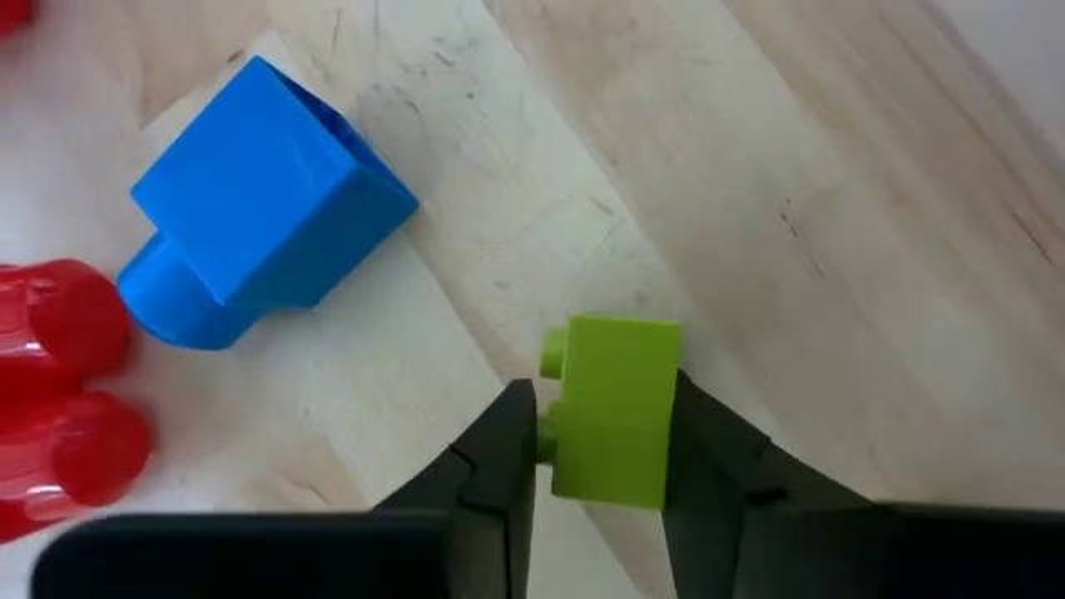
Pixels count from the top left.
Coming at the green block located at (611, 410) from the side opposite the red block located at (59, 400): is that the left or right in the camera image? Format: JSON
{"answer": "right"}
Reading the photo as a north-up map, which of the blue block located at (263, 200) or the red block located at (59, 400) would you reach first when walking in from its northern edge? Format: JSON
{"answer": "the blue block"}
If a person described the blue block located at (263, 200) as being to the left of the red block located at (59, 400) here, did they make an error? Format: JSON
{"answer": "yes"}
